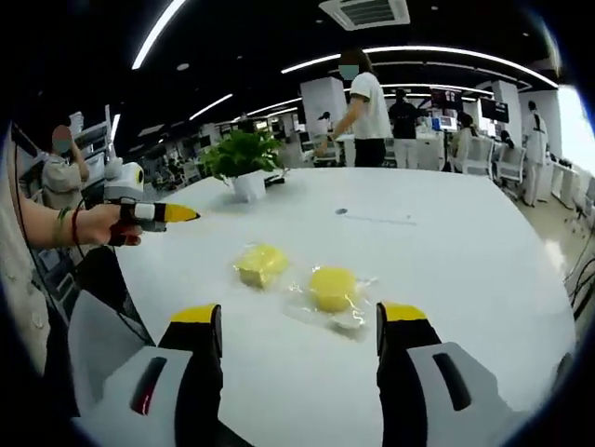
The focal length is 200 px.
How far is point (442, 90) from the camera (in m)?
1.966
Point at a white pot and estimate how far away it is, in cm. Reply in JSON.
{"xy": [248, 185], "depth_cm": 83.0}
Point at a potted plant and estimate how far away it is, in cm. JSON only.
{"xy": [240, 158], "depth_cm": 72.4}
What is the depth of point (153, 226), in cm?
26.1
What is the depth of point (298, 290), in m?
0.353
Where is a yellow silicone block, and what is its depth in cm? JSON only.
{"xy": [333, 291], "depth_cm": 29.1}
